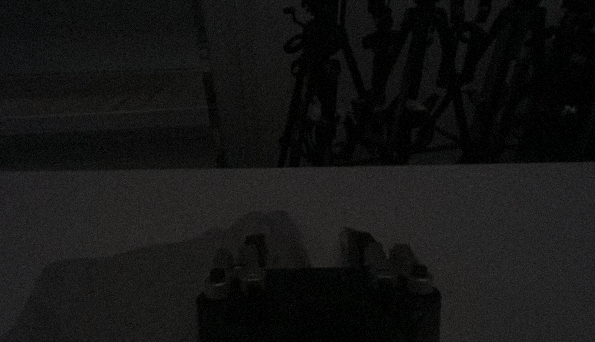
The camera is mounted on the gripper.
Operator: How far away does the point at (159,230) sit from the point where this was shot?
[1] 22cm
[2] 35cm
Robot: [1]
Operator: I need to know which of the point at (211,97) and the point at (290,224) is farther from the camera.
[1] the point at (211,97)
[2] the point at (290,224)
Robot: [1]
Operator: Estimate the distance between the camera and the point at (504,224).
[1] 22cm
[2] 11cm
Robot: [1]
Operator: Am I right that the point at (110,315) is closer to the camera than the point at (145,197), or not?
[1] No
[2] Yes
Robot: [2]
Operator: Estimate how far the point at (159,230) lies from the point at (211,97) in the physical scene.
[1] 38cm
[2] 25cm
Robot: [1]
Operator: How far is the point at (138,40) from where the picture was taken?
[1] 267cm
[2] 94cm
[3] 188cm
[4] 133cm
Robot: [2]
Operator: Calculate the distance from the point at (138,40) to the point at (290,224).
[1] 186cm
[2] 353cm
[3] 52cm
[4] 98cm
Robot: [4]
